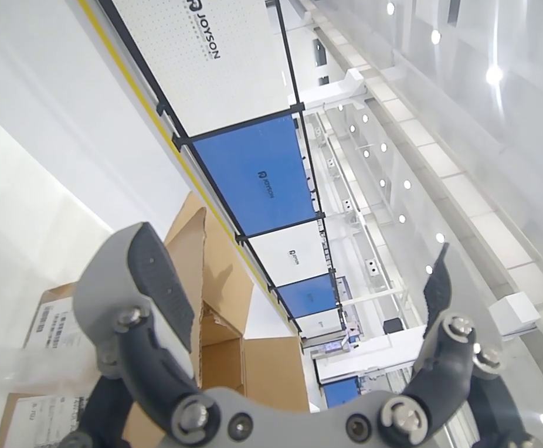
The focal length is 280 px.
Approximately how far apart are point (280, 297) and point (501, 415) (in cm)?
456.1

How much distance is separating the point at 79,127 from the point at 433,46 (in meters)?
6.443

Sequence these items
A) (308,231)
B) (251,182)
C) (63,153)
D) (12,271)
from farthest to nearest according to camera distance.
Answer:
(308,231)
(251,182)
(63,153)
(12,271)

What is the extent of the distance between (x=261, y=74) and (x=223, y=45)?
12.82 inches

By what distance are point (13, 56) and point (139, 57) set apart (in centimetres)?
98.5

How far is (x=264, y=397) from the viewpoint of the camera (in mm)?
497

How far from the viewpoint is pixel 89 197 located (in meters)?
1.374

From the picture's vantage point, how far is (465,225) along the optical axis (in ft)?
17.126

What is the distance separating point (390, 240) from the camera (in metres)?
6.773

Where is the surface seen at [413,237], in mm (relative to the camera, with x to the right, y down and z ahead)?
(3521, 344, 6669)

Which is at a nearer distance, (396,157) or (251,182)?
(251,182)

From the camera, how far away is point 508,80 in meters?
3.880

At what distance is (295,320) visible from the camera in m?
5.155

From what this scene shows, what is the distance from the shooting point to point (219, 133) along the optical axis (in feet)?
8.042

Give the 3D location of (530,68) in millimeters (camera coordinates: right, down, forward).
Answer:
(3662, -2232, 3474)

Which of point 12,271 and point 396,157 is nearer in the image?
point 12,271

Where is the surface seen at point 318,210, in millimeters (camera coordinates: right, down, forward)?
(544, -153, 3223)

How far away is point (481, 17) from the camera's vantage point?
13.170 feet

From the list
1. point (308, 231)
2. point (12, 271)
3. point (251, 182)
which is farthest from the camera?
point (308, 231)

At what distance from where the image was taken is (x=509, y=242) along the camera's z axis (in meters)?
4.364

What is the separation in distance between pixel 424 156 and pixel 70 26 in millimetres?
5908

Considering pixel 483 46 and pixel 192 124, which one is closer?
pixel 192 124

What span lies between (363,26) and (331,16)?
1.166 meters
